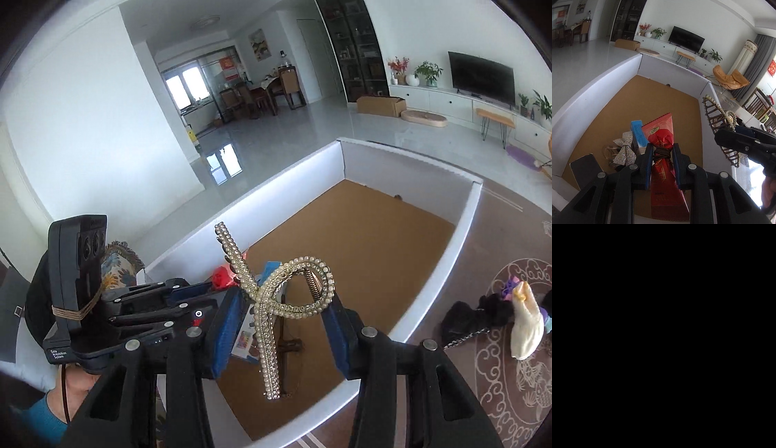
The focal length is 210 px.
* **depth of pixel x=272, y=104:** 11.7 feet
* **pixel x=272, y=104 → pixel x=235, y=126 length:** 3.2 feet
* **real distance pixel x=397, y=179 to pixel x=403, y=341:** 1.0 feet
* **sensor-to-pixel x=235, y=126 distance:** 13.3 feet
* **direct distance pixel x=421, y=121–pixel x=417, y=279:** 8.2 feet
